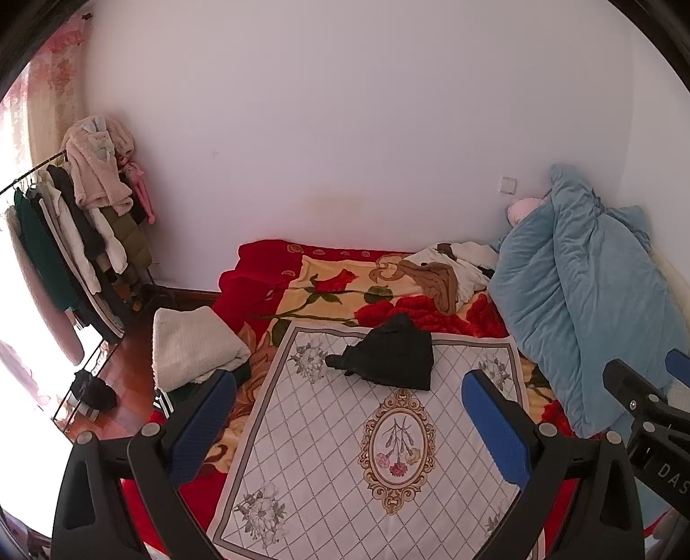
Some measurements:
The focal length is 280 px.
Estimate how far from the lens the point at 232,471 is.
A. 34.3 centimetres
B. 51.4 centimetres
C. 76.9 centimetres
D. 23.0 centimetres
B.
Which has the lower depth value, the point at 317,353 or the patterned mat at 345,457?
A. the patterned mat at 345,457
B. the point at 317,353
A.
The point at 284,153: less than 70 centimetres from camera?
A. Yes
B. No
B.
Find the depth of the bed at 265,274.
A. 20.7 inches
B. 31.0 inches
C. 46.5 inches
C.
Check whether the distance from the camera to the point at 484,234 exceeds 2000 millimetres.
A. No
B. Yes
A.
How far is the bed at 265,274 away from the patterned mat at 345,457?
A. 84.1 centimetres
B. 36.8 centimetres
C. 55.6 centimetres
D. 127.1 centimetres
A.
